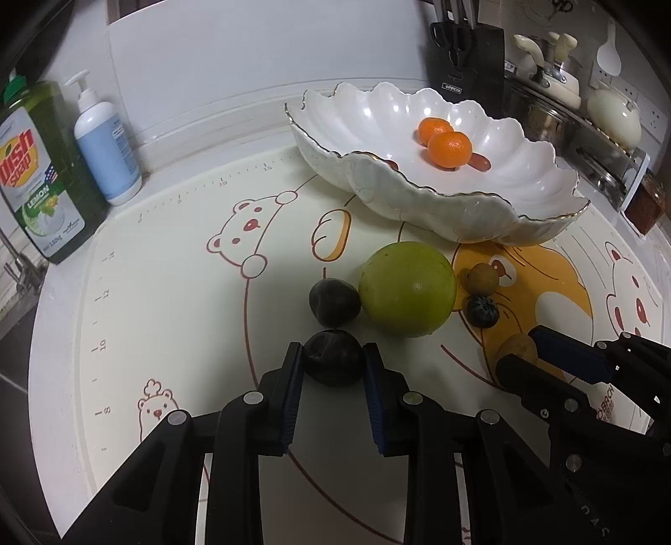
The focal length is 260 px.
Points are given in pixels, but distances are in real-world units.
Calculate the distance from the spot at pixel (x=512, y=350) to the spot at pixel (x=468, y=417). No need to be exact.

64 millimeters

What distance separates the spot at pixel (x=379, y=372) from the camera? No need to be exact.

95 millimeters

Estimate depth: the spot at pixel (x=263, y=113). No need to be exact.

301 millimeters

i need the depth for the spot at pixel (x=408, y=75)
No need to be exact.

353 millimeters

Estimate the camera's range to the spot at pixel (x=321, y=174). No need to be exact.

170 millimeters

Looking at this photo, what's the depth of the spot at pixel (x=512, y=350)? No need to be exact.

109 millimeters

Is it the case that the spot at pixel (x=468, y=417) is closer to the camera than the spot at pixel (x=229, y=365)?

Yes

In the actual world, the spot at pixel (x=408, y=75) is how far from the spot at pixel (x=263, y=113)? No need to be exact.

291 millimeters

